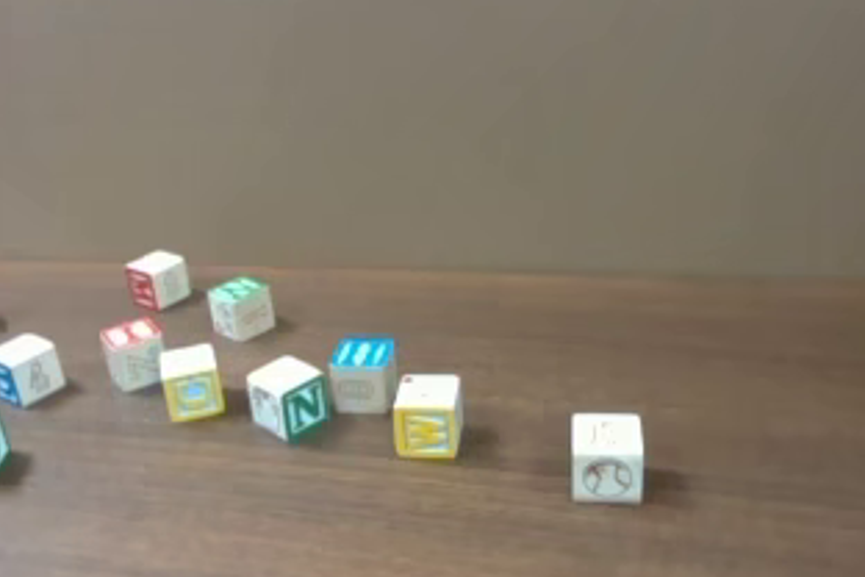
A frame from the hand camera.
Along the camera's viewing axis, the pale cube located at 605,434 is 0.398 m out.
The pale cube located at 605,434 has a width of 0.030 m.
